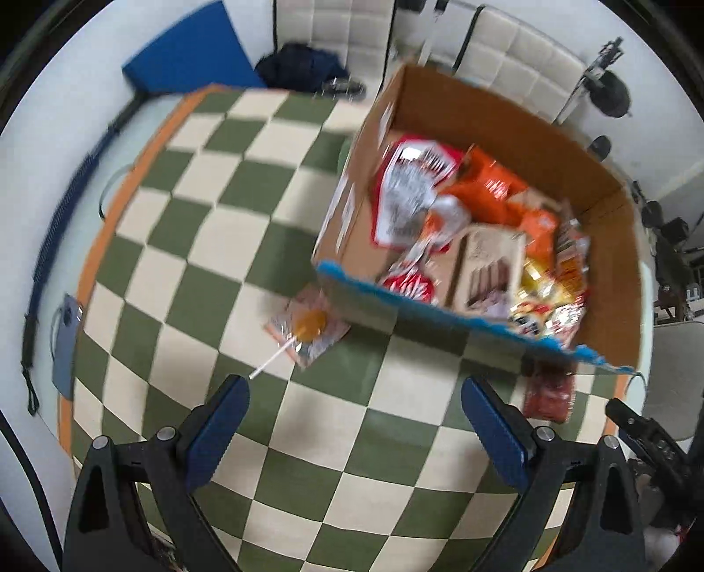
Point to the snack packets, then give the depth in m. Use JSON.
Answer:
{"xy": [489, 268], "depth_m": 0.239}

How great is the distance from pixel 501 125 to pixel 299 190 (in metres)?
0.252

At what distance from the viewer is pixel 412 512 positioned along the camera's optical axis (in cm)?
22.9

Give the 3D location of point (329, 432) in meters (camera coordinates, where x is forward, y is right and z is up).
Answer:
(0.243, -0.023, -0.130)

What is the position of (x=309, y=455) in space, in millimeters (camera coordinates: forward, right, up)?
(237, -44, -156)

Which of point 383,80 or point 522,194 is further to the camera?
point 383,80

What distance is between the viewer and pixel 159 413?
23.4 cm

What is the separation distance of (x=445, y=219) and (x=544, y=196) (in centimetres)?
21.4

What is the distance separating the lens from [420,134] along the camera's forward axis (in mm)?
292

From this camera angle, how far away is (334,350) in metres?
0.257

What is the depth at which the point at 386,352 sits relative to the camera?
0.259 m

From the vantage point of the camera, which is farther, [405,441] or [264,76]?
[264,76]

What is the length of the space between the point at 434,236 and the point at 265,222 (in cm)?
17.9

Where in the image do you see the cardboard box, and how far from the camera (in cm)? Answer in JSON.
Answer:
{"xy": [497, 127], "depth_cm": 23.5}

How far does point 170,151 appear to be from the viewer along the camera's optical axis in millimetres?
295

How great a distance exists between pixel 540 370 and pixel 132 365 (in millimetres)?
496

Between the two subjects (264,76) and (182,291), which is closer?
(182,291)

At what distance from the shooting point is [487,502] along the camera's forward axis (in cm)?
23.2

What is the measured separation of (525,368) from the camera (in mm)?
263
